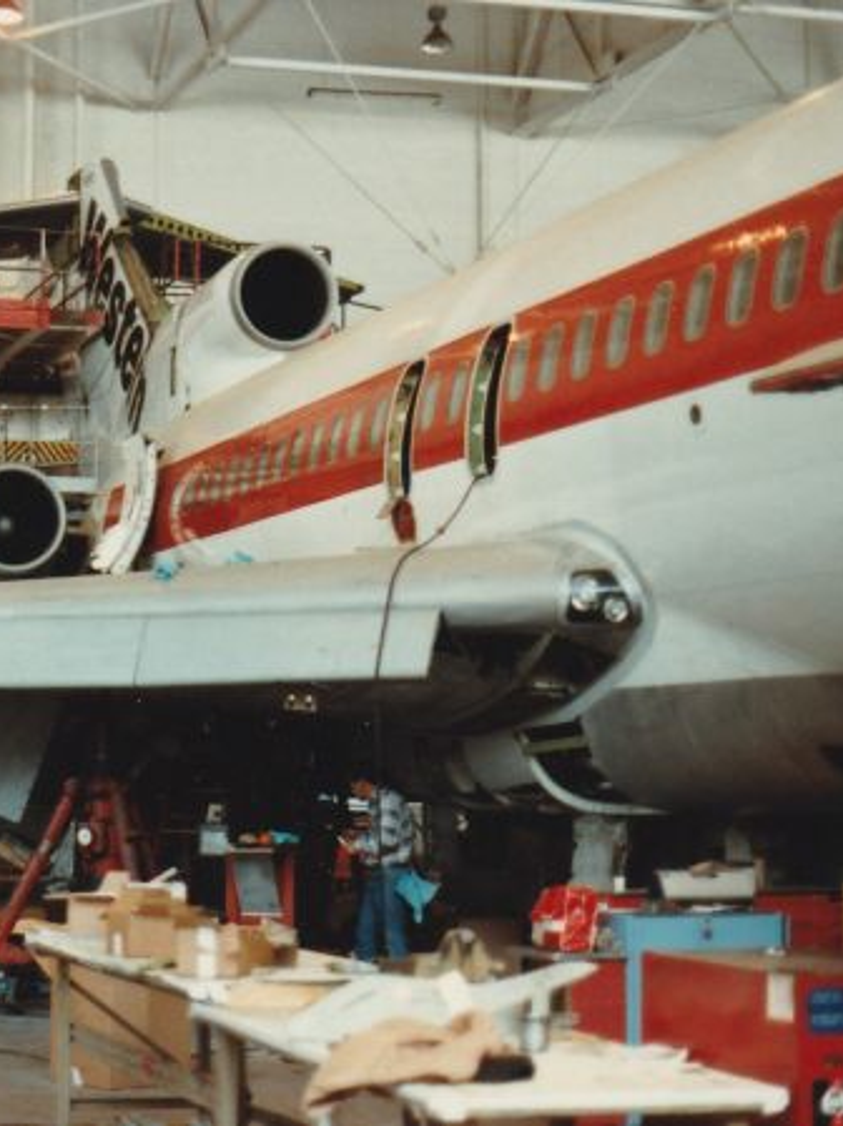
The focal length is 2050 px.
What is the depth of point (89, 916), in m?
8.773
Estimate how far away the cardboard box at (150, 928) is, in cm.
756.2
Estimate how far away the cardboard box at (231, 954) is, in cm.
680.5
